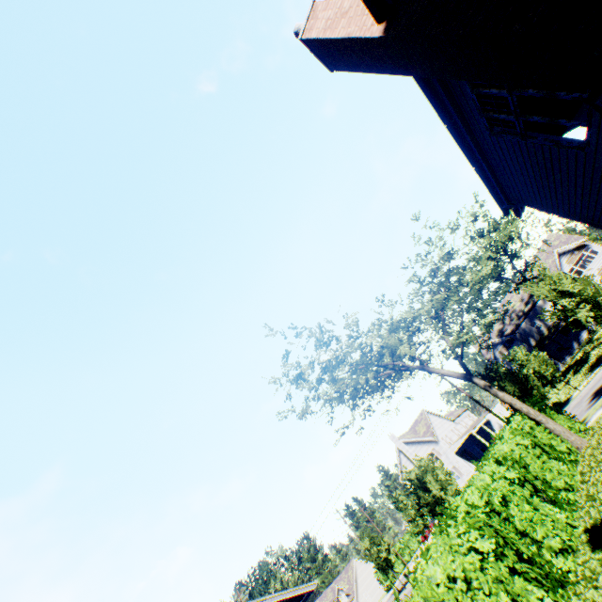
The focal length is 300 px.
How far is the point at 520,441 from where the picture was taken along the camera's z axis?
11914mm

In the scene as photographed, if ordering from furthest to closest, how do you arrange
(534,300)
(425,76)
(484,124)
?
(534,300)
(484,124)
(425,76)

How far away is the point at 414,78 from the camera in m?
5.54

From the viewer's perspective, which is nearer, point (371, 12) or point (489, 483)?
point (371, 12)

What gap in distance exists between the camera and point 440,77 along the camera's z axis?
483 cm

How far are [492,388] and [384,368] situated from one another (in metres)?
5.66

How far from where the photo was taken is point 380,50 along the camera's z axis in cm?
485

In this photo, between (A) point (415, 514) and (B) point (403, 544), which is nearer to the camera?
(A) point (415, 514)

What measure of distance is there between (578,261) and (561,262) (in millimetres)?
14731

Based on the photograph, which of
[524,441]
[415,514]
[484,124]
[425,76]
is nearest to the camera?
[425,76]

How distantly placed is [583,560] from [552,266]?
1892 inches

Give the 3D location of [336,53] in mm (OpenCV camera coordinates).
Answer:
(653, -4587, 5570)

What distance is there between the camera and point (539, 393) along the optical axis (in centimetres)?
2067

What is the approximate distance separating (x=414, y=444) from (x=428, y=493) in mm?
27990

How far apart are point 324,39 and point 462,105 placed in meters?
3.43

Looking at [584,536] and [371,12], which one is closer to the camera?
[371,12]

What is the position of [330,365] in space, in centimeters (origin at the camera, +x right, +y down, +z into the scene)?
(160, 347, 1622)

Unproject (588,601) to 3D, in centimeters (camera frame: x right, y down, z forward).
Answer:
(546, 571, 571)

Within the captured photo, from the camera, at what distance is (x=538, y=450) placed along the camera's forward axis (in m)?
12.1

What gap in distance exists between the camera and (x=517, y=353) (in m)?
31.0

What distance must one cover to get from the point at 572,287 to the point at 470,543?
19931 mm

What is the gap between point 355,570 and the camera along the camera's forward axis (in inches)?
2493

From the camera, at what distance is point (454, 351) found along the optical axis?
16.0 meters
